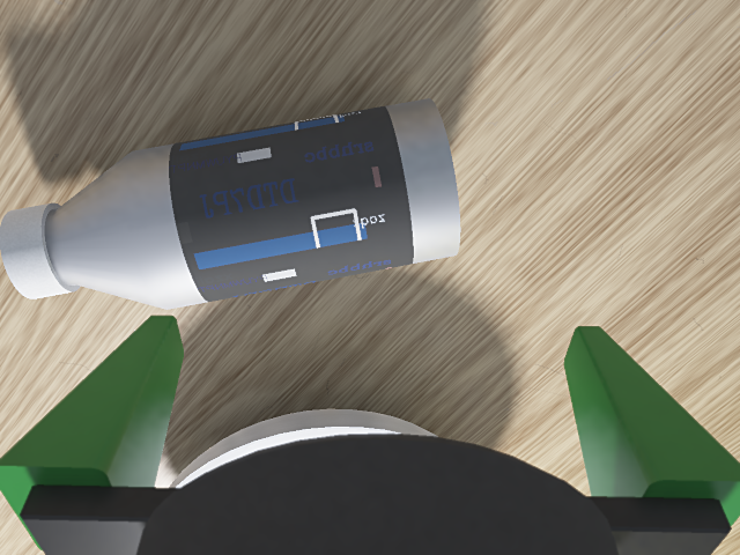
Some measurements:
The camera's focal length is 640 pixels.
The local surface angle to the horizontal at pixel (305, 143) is 66°.
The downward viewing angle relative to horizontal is 57°.
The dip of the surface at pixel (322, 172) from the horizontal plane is 42°.
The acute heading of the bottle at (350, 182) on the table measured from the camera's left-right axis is 8°.
